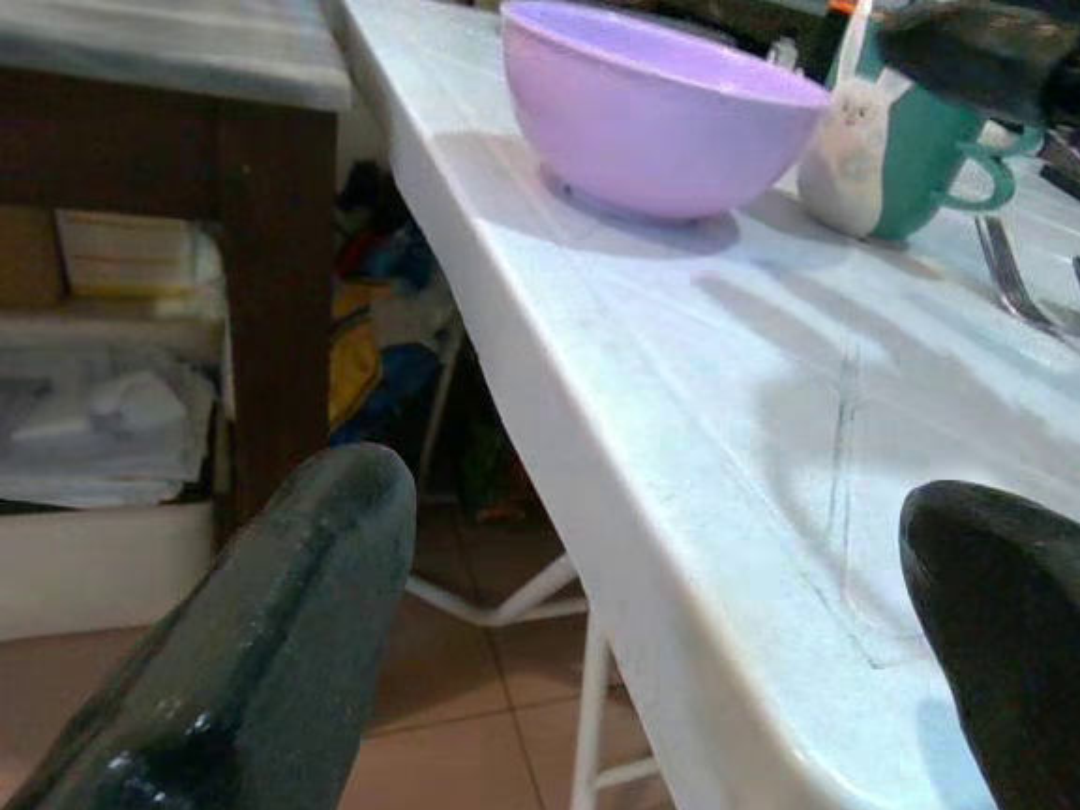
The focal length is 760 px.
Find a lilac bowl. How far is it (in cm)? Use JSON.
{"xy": [664, 122], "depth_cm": 26.3}
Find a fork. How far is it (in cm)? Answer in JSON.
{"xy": [1019, 304], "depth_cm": 35.5}
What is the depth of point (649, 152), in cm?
27.4
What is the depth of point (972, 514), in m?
0.086
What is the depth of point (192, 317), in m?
0.892
